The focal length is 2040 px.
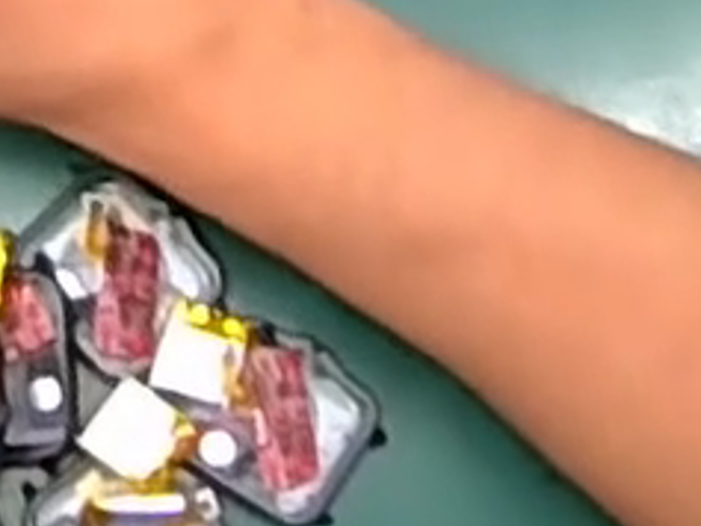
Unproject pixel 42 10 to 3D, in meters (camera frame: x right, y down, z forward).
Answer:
(-0.060, -0.049, 0.394)

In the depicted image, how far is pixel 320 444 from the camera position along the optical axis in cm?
47.0

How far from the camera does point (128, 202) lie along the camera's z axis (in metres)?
0.465

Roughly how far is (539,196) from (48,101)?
10.1 cm

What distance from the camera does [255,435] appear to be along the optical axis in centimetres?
46.0

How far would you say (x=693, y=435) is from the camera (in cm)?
42.1

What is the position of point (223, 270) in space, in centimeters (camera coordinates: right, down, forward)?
(-2.9, 0.2, 46.3)

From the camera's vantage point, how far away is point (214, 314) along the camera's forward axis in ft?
1.506

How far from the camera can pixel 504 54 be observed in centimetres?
50.4

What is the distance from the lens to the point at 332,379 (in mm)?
470

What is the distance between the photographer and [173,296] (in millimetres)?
462

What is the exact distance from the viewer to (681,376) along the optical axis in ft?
1.367

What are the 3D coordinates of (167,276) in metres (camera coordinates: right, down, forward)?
(-0.042, 0.003, 0.465)

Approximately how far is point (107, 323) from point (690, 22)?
16.3 centimetres
